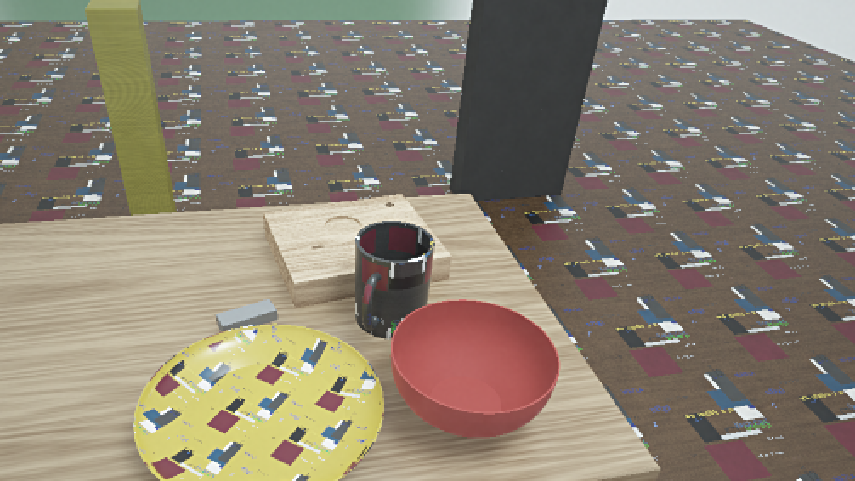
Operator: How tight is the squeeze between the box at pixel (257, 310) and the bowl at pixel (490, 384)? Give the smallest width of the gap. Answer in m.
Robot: 0.17 m
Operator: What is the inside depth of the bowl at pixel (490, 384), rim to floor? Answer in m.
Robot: 0.07 m
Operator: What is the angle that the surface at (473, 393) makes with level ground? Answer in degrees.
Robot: 0 deg
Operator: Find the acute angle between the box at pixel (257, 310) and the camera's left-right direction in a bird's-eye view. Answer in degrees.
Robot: 34 deg
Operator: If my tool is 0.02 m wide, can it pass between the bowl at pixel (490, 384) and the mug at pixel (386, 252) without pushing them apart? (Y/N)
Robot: Y
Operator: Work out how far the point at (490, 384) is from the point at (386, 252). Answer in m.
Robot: 0.20 m
